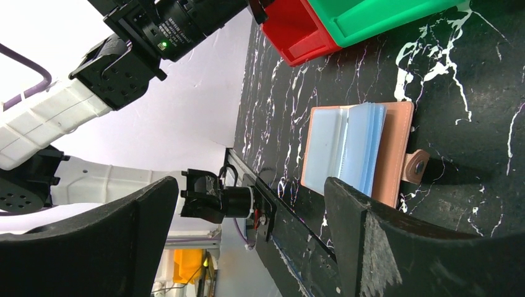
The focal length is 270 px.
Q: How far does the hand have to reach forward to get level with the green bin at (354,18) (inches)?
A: 5.8 inches
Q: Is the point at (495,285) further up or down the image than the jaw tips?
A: down
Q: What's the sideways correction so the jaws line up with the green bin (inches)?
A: 3.4 inches right
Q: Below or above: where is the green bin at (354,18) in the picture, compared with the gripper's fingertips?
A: above
